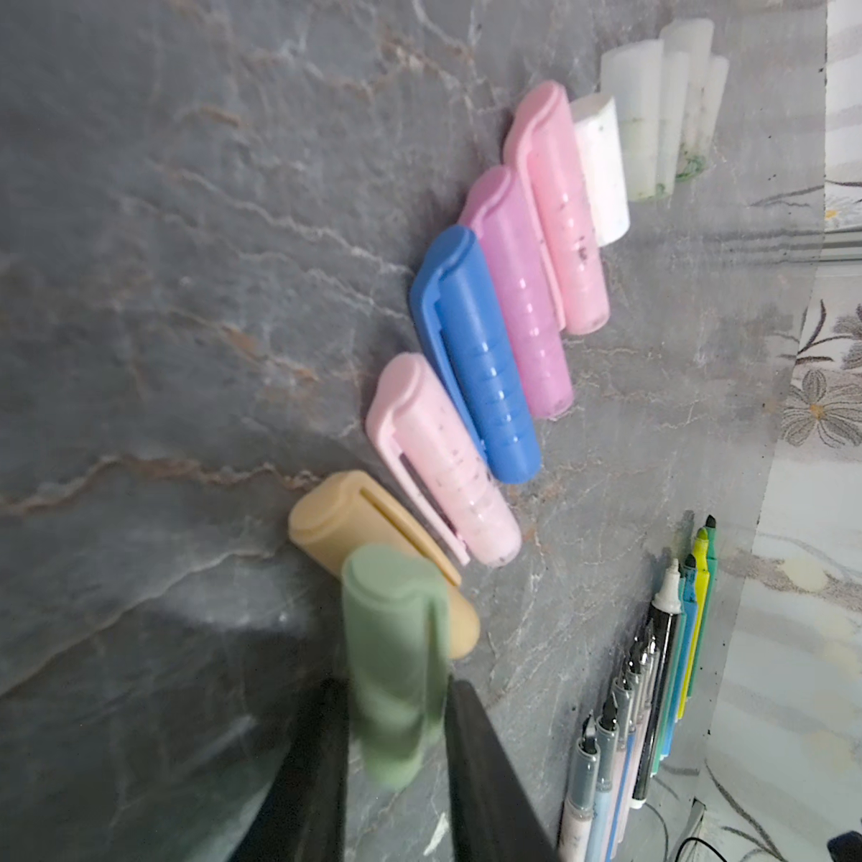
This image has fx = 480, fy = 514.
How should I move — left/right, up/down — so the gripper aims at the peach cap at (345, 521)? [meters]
The offset is 0.007m left and 0.038m up.
